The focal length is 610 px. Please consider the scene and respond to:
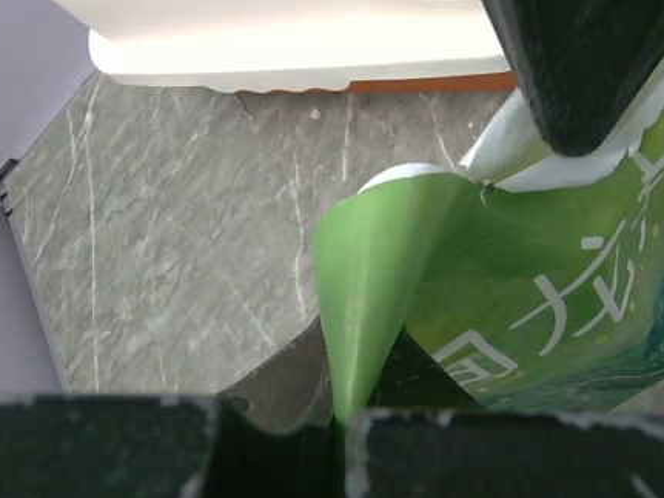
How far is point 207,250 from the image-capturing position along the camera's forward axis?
0.508 metres

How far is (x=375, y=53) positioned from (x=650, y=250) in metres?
0.188

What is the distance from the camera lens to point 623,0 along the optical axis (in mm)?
105

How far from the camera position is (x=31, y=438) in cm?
3.5

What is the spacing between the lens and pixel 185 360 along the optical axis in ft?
1.613

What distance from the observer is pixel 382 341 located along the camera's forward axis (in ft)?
0.298

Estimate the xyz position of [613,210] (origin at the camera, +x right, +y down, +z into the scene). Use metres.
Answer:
(0.075, -0.010, 0.153)

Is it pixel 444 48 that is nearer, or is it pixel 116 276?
pixel 444 48

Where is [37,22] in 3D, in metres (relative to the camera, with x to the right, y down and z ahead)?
(-0.296, -0.229, 0.627)

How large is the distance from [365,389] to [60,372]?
1.889ft

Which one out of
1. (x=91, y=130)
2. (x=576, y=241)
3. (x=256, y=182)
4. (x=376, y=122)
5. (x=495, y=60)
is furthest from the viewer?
(x=91, y=130)

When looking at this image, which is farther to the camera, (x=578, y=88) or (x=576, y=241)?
(x=576, y=241)

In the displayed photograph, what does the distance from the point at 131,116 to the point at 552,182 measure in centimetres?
54.6

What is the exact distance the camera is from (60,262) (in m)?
0.612

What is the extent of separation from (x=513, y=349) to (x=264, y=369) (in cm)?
9.3

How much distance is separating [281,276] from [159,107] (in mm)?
240

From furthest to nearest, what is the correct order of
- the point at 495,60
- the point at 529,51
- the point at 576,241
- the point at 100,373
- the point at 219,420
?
the point at 100,373
the point at 495,60
the point at 576,241
the point at 529,51
the point at 219,420

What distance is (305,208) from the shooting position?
46.2cm

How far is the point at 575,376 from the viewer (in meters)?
0.197

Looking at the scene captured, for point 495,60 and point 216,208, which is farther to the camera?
point 216,208

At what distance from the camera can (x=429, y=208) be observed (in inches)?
4.08

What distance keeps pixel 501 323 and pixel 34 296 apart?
593 mm

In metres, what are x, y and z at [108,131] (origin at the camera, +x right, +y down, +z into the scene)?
(-0.223, -0.118, 0.625)
